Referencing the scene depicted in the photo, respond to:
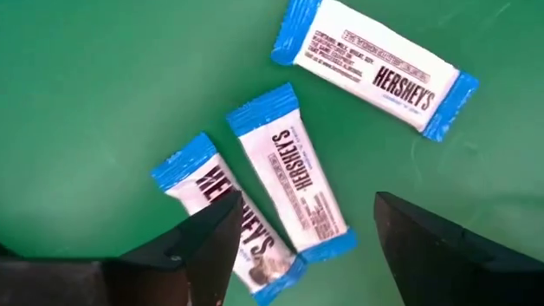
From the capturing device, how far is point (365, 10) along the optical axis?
124mm

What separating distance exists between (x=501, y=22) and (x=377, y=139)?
0.08m

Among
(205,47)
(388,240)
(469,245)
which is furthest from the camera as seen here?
(205,47)

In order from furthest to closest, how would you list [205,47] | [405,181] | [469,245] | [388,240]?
1. [405,181]
2. [205,47]
3. [388,240]
4. [469,245]

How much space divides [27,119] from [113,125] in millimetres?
38

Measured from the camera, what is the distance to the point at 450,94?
13.1 centimetres

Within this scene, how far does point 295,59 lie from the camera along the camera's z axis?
12.2 centimetres

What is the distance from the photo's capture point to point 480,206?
0.16 m

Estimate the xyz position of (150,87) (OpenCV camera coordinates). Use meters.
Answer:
(-0.055, -0.030, 0.128)

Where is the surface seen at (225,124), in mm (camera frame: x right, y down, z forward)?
(-22, -14, 135)

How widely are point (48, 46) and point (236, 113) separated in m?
0.08

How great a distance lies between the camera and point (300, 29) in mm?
119

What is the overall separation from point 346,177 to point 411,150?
3.7 centimetres

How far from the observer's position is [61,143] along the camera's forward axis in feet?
0.43

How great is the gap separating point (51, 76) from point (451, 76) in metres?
0.18

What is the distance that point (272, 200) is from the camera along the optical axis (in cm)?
14.2

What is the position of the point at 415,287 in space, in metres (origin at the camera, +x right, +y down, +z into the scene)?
(0.039, 0.037, 0.076)

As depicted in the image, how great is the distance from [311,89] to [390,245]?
0.250ft

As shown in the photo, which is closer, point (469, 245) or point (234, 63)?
point (469, 245)

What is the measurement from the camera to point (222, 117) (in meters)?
0.13

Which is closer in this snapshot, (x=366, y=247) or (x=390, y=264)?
(x=390, y=264)

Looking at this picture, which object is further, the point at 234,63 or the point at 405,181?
the point at 405,181

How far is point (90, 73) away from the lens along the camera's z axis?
0.12 m
